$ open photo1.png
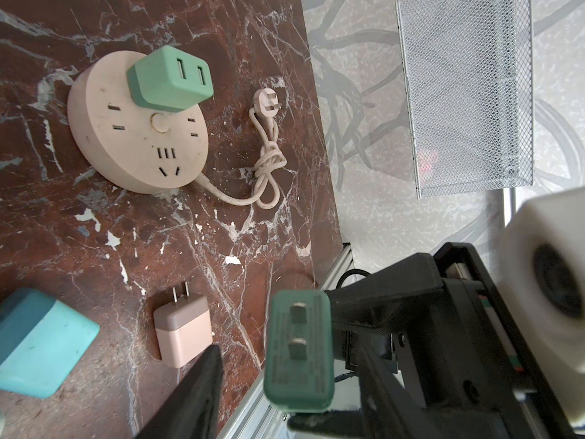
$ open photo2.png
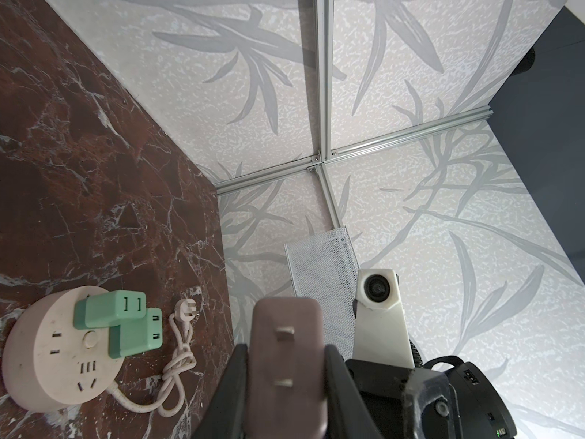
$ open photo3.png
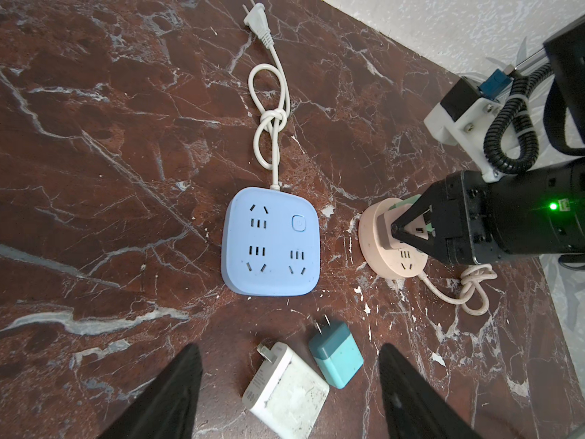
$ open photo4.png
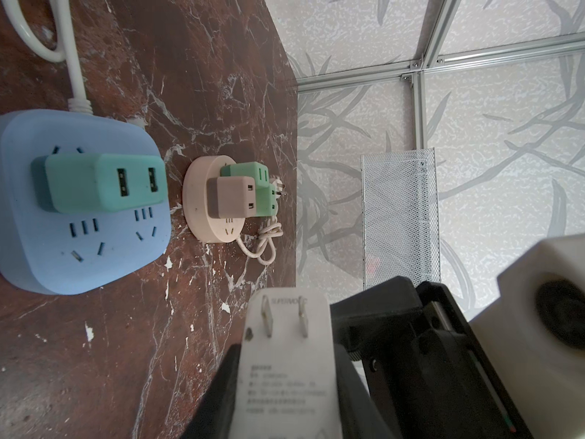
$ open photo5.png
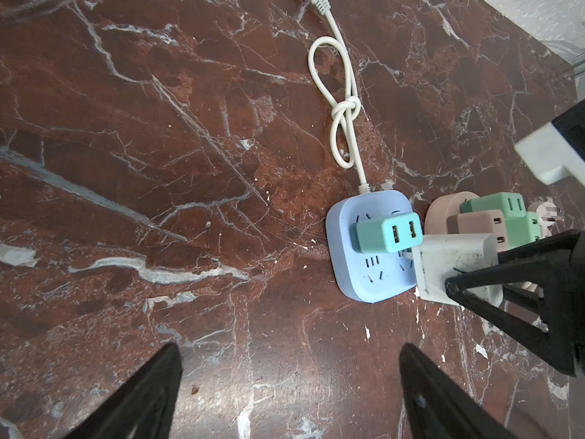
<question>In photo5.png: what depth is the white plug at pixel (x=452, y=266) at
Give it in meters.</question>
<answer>0.215</answer>
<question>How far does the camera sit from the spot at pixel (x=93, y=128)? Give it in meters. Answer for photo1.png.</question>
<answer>0.162</answer>
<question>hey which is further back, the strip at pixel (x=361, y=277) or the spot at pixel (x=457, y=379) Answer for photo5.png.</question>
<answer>spot at pixel (x=457, y=379)</answer>
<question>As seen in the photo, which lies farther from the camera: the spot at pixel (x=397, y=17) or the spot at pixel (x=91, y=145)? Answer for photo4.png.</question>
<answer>spot at pixel (x=397, y=17)</answer>
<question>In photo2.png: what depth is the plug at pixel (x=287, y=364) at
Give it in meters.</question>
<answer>0.082</answer>
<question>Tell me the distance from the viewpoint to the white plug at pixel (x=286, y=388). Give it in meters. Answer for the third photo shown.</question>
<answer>0.210</answer>
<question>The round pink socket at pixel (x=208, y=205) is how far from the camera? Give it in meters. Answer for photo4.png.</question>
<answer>0.264</answer>
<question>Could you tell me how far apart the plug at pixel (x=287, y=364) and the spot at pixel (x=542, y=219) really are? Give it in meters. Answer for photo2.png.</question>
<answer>0.965</answer>
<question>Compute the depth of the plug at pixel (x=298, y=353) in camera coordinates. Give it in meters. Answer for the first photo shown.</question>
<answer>0.094</answer>
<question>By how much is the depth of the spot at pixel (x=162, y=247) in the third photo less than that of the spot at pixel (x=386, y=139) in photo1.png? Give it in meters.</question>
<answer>0.383</answer>
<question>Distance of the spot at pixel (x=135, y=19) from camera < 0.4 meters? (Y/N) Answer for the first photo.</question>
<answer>Y</answer>
